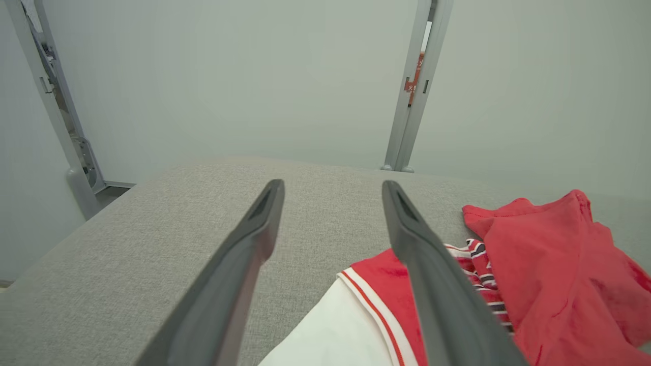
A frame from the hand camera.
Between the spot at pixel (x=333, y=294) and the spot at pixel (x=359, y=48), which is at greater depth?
the spot at pixel (x=359, y=48)
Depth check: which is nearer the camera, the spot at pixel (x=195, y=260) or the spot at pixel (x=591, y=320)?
the spot at pixel (x=591, y=320)
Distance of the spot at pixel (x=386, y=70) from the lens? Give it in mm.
648 millimeters
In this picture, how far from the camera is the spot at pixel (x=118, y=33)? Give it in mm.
622 millimeters
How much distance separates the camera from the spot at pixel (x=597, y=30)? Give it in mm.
574 millimeters
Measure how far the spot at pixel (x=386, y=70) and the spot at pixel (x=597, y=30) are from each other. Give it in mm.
534 millimeters
